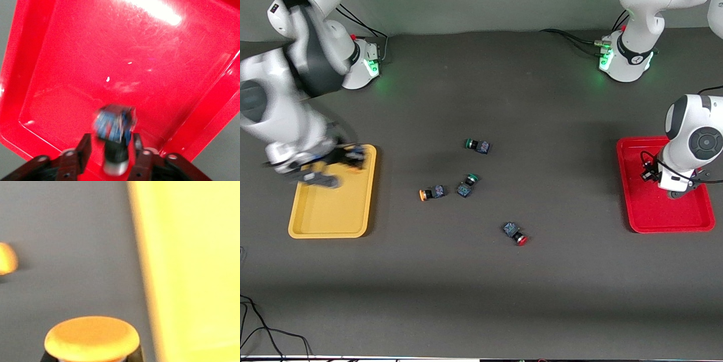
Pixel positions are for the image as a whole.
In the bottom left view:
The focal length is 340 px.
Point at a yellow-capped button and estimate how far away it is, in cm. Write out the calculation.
Location: (91, 344)
Edges: (44, 343), (139, 343)
Apparent size = 139 - 44 = 95 px
Real size: about 4.0 cm
Distance from the camera = focal length * real size / apparent size = 340 * 4.0 / 95 = 14.3 cm
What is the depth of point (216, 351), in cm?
43.8
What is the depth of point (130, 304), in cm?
43.2
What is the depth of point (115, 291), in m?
0.428
